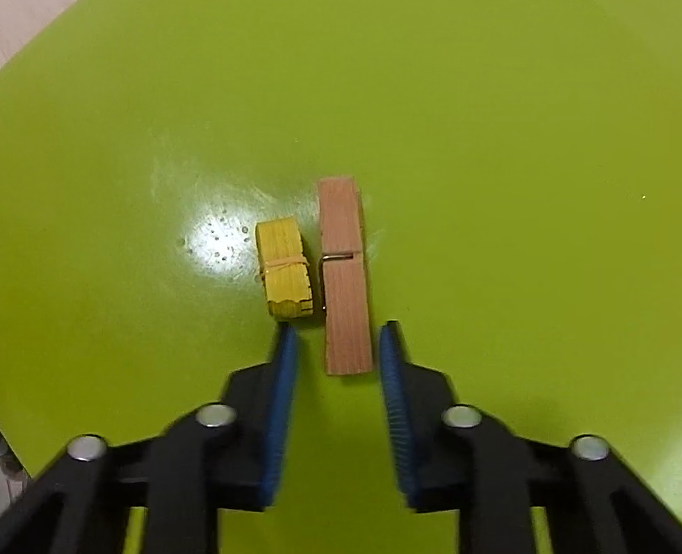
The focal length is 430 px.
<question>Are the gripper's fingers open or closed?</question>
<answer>The gripper's fingers are open.</answer>
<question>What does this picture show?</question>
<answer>A robot gripper with two fingers is over a shiny green surface where a plain wooden clothespin lies beside a smaller yellow wooden piece.</answer>
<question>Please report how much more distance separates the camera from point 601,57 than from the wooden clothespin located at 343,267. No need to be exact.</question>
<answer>Approx. 39mm.</answer>
